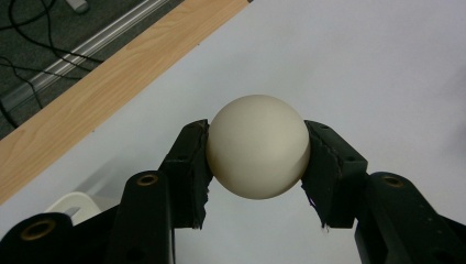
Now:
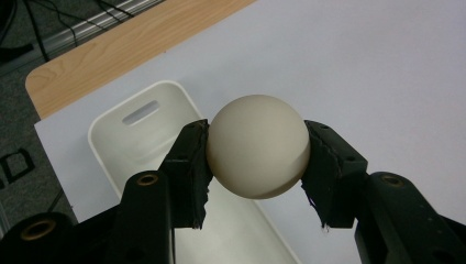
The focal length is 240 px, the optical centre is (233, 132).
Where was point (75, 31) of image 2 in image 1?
[33, 84]
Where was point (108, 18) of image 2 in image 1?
[65, 65]
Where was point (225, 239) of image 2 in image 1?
out of view
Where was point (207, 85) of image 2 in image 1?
[139, 160]
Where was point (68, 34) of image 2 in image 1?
[27, 88]
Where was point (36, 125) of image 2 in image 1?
out of view
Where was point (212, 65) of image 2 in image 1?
[142, 137]
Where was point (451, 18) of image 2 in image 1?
[372, 45]
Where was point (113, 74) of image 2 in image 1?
[46, 160]
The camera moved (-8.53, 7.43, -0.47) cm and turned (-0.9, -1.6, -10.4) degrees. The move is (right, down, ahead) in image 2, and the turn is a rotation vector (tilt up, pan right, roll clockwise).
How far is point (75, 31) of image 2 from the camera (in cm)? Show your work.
Match in image 1: (33, 84)
Lens distortion: small
Corrected for the turn = (33, 84) rotated by (0.9, 1.6, 10.4) degrees = (55, 47)
Disparity in x = 55 - 75 = -20 px
Pixels from centre = 55 - 233 = -178 px
Depth = (focal length * move right - pixels from centre * move ahead) / disparity = (240 * (-8.53) - (-178) * (-0.47)) / (-20) = (-2047.2 - 83.66) / (-20) = -2130.86 / (-20) = 106.5 cm
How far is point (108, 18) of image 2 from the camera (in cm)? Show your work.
Match in image 1: (65, 65)
Lens distortion: small
Corrected for the turn = (65, 65) rotated by (0.9, 1.6, 10.4) degrees = (89, 34)
Disparity in x = 89 - 108 = -19 px
Pixels from centre = 89 - 233 = -144 px
Depth = (focal length * move right - pixels from centre * move ahead) / disparity = (240 * (-8.53) - (-144) * (-0.47)) / (-19) = (-2047.2 - 67.68) / (-19) = -2114.88 / (-19) = 111.3 cm
